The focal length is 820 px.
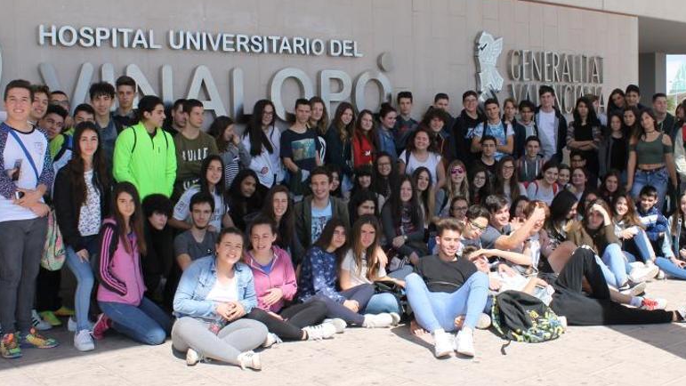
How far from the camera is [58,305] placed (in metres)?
6.93

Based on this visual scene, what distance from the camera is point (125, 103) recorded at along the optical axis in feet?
24.3

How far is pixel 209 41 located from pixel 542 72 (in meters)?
5.52

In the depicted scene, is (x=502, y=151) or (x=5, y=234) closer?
(x=5, y=234)

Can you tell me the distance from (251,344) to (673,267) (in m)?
5.01

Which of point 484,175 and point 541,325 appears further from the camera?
point 484,175

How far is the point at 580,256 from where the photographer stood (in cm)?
666

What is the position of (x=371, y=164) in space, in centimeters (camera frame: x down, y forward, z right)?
(-29, 851, 30)

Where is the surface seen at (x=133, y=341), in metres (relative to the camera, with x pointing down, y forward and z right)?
(1.10, 6.11, -1.55)

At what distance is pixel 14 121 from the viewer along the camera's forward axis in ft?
18.6

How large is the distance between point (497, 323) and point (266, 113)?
3.39m

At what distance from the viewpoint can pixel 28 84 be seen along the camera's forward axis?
18.7ft

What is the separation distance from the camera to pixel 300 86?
30.7ft

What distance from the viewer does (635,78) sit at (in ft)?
45.4

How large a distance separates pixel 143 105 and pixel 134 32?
1685 millimetres

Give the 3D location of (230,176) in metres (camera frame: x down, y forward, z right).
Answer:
(-0.16, 7.82, -1.08)

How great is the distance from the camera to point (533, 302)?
20.4ft

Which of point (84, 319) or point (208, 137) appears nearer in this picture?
point (84, 319)

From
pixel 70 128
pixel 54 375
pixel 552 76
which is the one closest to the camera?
pixel 54 375

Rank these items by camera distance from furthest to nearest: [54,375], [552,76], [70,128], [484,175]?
[552,76], [484,175], [70,128], [54,375]

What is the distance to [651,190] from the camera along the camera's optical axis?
8888 millimetres

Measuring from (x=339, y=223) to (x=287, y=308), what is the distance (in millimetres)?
818

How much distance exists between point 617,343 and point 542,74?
6864 millimetres
